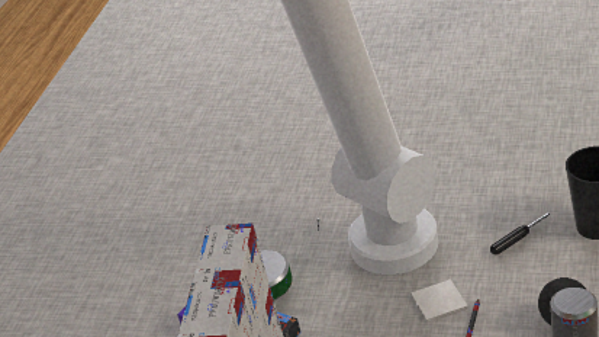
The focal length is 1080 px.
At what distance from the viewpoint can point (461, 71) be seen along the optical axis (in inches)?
76.33

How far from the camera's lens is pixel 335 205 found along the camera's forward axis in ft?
5.564

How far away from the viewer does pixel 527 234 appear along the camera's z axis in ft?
5.102

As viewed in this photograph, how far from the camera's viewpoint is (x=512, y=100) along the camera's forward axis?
1838 millimetres

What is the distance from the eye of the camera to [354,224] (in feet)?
5.231

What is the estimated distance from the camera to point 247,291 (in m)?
1.147

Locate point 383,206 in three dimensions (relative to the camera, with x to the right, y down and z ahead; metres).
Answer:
(0.114, 0.052, 1.461)

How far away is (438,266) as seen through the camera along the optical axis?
1540 mm

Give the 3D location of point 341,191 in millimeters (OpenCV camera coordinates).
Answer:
(59, 32, 1524)

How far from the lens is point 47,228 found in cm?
178.7

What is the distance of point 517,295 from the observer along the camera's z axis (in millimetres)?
1464
